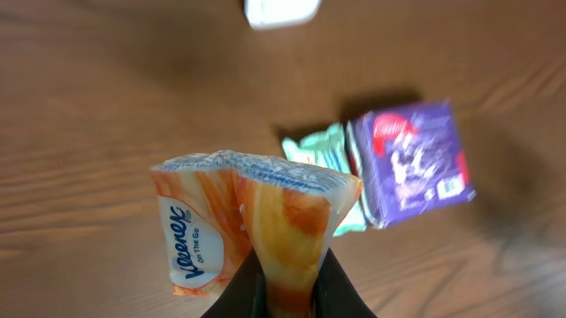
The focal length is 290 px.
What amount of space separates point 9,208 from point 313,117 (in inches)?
12.57

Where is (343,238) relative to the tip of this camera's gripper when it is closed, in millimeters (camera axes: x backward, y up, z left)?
(-251, -62, -72)

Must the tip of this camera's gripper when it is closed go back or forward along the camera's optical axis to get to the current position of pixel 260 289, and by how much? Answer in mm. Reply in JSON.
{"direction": "back", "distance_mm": 26}

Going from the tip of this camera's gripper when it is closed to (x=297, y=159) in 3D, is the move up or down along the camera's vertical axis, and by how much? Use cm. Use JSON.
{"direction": "up", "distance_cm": 3.4}

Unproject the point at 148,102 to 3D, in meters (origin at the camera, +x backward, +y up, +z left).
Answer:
(-0.303, 0.060, 0.145)

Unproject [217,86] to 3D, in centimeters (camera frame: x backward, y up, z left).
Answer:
(-32.3, 8.3, 7.6)

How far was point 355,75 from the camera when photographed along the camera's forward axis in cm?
36.8

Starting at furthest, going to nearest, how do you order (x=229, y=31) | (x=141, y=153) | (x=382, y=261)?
(x=382, y=261), (x=229, y=31), (x=141, y=153)

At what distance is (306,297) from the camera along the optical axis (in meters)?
0.072

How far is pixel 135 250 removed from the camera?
0.951 feet

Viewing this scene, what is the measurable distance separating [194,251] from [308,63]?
0.293 meters

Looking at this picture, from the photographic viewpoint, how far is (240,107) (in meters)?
0.328

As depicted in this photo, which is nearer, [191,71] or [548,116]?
[191,71]

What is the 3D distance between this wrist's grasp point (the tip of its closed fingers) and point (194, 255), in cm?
4.0

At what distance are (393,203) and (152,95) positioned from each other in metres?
0.279

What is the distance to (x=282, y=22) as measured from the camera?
0.347m

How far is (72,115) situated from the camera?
0.284 metres

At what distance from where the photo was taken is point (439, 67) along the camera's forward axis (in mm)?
402

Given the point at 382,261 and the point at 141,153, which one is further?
the point at 382,261

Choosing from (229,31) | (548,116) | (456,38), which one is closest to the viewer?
(229,31)

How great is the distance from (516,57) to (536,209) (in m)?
0.234

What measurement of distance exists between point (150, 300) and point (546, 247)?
0.544 metres

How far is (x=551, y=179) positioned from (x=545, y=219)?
2.47 inches

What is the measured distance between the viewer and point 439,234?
38.1 cm

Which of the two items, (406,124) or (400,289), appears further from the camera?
(400,289)

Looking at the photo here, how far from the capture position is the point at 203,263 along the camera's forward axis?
0.371 feet

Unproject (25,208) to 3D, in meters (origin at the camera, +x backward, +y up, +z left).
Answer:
(-0.269, -0.046, 0.246)
